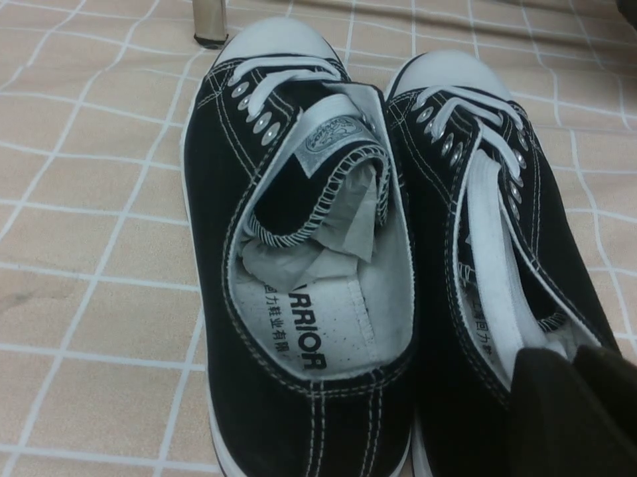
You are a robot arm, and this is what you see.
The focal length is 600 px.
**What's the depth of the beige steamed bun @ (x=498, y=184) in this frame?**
I don't see a beige steamed bun.

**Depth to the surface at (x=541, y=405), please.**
Around 99 millimetres.

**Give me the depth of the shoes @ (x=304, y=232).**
It's about 214 millimetres away.

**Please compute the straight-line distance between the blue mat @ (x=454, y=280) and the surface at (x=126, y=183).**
I don't see the blue mat anywhere in the frame.

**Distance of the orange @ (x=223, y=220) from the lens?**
I can't answer that: there isn't an orange in the photo.

